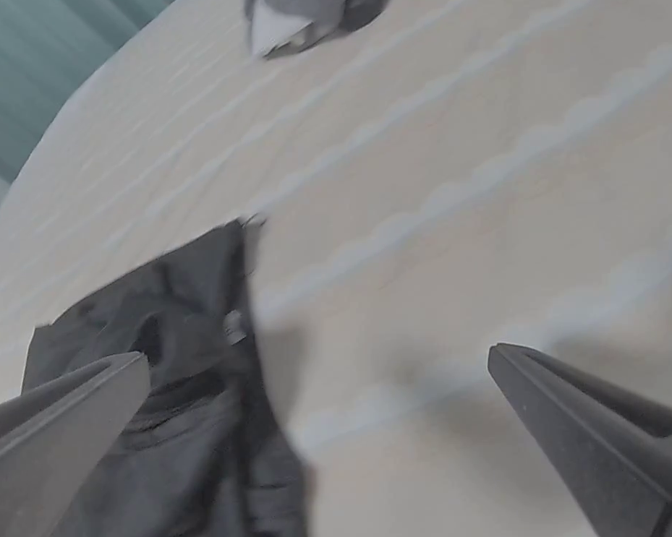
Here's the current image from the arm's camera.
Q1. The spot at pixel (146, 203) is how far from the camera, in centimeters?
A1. 35.2 cm

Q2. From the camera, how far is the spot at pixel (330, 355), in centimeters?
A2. 18.2 cm

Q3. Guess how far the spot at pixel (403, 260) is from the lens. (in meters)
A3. 0.181 m

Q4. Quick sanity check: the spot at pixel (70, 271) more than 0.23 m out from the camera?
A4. yes

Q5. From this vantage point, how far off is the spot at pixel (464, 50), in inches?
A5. 8.2 in

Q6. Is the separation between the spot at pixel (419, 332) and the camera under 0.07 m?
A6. no

